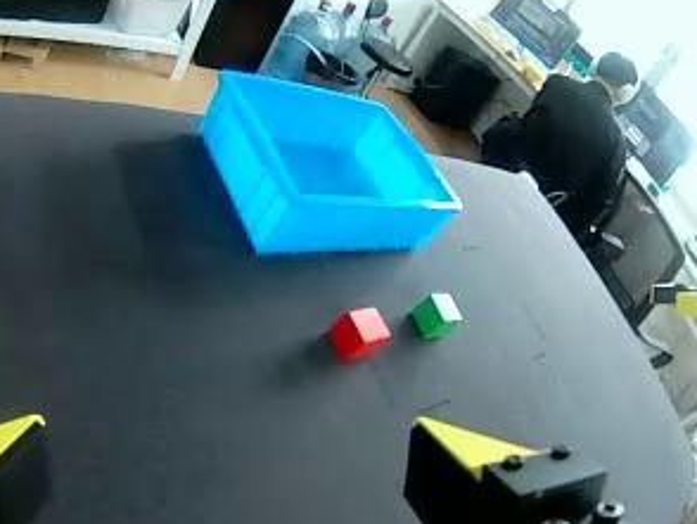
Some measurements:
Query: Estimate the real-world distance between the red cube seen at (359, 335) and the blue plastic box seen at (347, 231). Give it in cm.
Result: 11 centimetres
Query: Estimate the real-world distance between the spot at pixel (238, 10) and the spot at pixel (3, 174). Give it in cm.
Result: 187 centimetres
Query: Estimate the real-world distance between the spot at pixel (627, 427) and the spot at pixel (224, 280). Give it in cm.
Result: 59 centimetres
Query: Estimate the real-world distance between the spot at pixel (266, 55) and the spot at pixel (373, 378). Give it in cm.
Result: 210 centimetres
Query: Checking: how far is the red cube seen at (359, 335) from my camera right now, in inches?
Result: 15 inches
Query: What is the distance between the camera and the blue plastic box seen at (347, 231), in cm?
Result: 44 centimetres
